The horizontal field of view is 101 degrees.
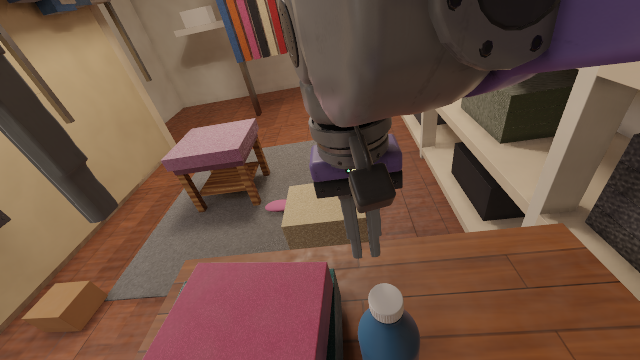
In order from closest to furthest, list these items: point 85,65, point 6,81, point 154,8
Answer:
point 6,81 → point 85,65 → point 154,8

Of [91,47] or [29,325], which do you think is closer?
[29,325]

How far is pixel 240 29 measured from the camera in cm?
287.2

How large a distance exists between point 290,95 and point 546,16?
13.734 ft

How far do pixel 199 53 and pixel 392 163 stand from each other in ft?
15.449

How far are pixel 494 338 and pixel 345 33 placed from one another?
510 mm

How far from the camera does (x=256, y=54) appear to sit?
301.6 cm

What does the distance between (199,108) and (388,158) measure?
187.78 inches

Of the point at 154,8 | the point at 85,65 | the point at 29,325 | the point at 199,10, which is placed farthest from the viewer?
the point at 154,8

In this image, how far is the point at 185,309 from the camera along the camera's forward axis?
372mm

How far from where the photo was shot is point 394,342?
27.0cm

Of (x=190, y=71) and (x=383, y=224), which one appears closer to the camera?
(x=383, y=224)

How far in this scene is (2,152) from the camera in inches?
61.84

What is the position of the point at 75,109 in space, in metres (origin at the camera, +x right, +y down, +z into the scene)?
(-1.878, -0.541, 2.028)

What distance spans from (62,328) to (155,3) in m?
4.106

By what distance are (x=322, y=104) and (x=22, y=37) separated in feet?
8.908

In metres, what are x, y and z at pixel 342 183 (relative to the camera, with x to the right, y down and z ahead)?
(0.021, 0.003, 0.242)

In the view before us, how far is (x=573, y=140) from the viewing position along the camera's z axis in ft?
2.142

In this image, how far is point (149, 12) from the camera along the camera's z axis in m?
3.766

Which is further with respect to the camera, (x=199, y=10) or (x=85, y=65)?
(x=199, y=10)

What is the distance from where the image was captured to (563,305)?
424mm

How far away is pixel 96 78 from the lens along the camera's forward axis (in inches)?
88.02

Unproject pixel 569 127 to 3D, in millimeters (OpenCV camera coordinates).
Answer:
(613, -129, 649)
